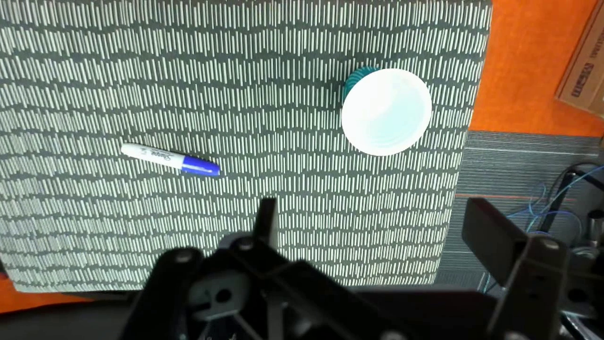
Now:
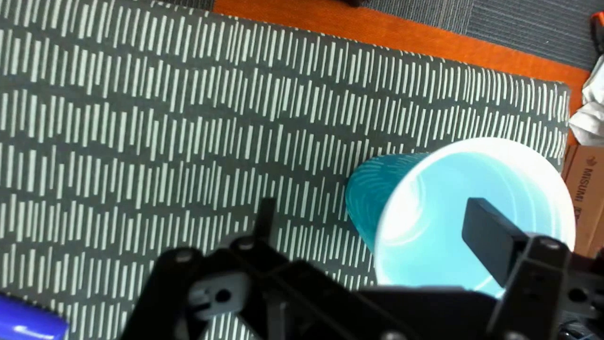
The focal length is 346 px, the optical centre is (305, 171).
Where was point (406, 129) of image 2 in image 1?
[377, 48]
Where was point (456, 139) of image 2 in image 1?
[408, 50]
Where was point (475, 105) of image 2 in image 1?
[421, 26]
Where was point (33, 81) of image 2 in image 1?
[182, 53]
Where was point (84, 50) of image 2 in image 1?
[201, 33]
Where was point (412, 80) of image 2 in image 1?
[378, 17]
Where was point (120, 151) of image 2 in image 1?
[226, 82]
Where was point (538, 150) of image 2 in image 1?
[464, 49]
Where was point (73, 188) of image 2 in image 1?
[208, 103]
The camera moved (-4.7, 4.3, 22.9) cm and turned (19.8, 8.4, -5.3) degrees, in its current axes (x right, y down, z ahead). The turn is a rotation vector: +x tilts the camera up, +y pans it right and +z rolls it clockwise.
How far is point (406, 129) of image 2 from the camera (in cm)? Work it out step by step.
Same point in image 1: (377, 48)
Lens distortion: small
Corrected for the turn = (377, 48) rotated by (-19.8, -8.4, 5.3) degrees = (327, 178)
Disparity in x = 327 − 406 = -79 px
Pixels from centre = 327 − 305 = 22 px
Depth = (focal length × move right − pixels from centre × move ahead) ÷ disparity = (346 × (-4.7) − 22 × 22.9) ÷ (-79) = (-1626.2 − 503.8) ÷ (-79) = -2130 ÷ (-79) = 27.0 cm
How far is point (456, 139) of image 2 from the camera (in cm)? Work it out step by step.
Same point in image 1: (408, 50)
Lens distortion: small
Corrected for the turn = (408, 50) rotated by (-19.8, -8.4, 5.3) degrees = (355, 183)
Disparity in x = 355 − 456 = -101 px
Pixels from centre = 355 − 305 = 50 px
Depth = (focal length × move right − pixels from centre × move ahead) ÷ disparity = (346 × (-4.7) − 50 × 22.9) ÷ (-101) = (-1626.2 − 1145) ÷ (-101) = -2771.2 ÷ (-101) = 27.4 cm
